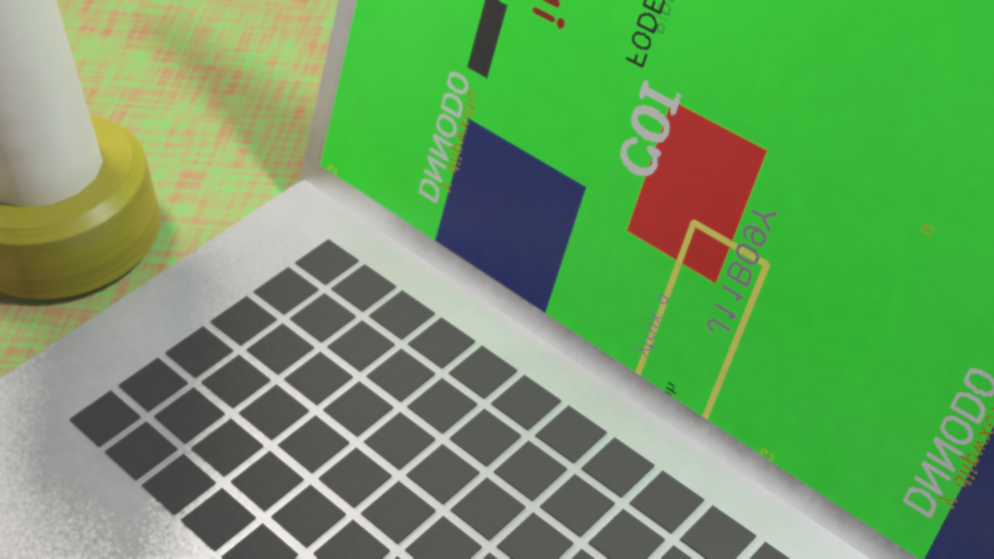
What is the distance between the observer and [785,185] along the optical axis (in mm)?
391

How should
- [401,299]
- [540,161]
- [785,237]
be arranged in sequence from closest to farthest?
[785,237] < [540,161] < [401,299]

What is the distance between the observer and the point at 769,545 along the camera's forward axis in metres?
0.402

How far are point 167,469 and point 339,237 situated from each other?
11.2 cm

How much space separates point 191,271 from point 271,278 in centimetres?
2.9

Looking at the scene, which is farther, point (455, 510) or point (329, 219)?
point (329, 219)

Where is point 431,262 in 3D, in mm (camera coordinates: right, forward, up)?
(-23, 486, 6)

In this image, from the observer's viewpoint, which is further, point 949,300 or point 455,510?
point 455,510

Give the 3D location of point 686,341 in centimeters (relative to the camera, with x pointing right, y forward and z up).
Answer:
(5.8, 42.4, -1.9)

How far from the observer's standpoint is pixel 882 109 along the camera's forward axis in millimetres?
368

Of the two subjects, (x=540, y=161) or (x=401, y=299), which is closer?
(x=540, y=161)

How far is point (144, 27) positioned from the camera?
61.0 centimetres

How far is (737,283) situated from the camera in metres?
0.408

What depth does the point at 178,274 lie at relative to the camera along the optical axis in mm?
485

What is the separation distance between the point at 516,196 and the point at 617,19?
71 mm

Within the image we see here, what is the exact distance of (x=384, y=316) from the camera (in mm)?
468

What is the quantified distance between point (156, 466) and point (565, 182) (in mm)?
156

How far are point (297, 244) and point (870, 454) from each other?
8.44 inches

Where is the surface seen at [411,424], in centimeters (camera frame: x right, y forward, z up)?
(-2.7, 43.5, -4.6)

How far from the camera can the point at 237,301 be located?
1.560ft

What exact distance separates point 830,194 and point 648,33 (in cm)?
7.3

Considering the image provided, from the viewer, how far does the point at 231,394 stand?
1.460 ft

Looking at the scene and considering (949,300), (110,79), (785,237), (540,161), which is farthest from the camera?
(110,79)
